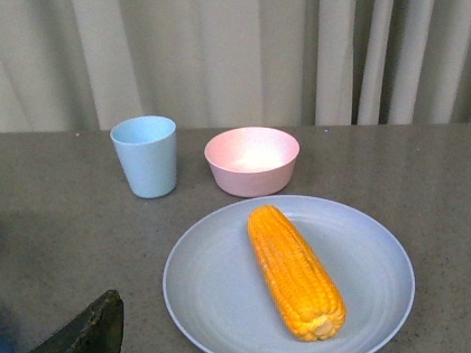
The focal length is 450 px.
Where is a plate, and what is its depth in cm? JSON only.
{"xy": [223, 313], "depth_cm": 38.8}
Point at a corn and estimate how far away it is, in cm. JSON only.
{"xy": [295, 272], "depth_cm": 37.0}
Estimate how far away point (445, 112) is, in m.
0.729
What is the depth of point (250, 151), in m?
0.607
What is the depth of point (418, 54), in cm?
64.7
